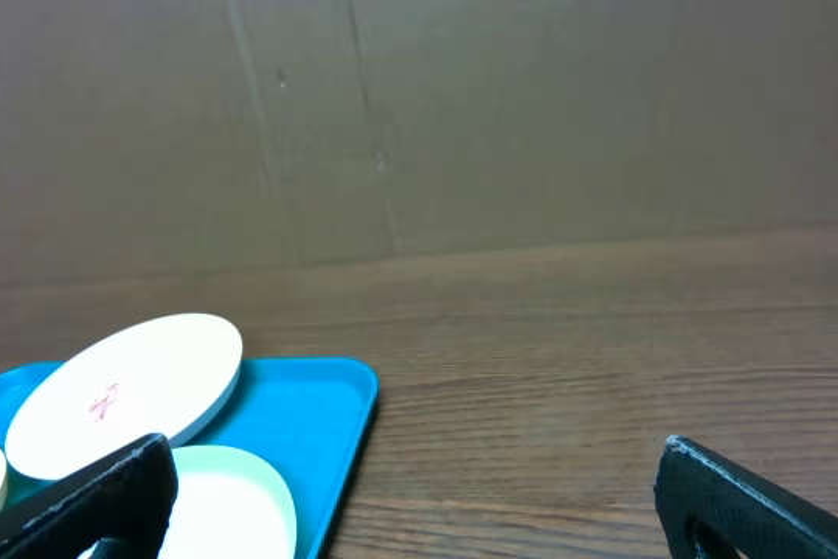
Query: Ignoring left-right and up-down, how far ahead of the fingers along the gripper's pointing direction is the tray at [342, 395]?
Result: 0.255 meters
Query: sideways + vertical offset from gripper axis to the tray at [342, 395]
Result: left by 0.058 meters; down by 0.181 meters
